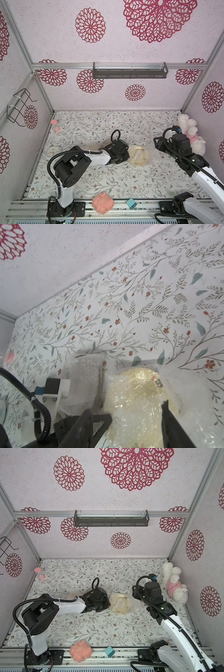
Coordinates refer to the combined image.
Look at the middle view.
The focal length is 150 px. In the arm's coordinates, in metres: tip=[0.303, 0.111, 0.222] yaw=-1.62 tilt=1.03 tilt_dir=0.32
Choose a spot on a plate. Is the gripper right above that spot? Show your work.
Plate: at (134, 394)
Going straight down, the gripper lands at: (192, 416)
Error right in the picture ≈ -0.099 m
Error up in the picture ≈ 0.035 m
Picture right, in the arm's axes = (cos(yaw), sin(yaw)) = (cos(-1.62), sin(-1.62)) = (-0.049, -0.999)
Picture up, in the arm's axes = (-sin(yaw), cos(yaw)) = (0.999, -0.049)
Move = error right × picture right + error up × picture up = -0.099 × (-0.049, -0.999) + 0.035 × (0.999, -0.049) = (0.040, 0.097) m
Target = tip + move = (0.303, 0.111) + (0.040, 0.097) = (0.343, 0.208) m
Length of the move = √(0.040² + 0.097²) = 0.105 m
Lined up (within 0.02 m)? 0.105 ≥ 0.02, so no
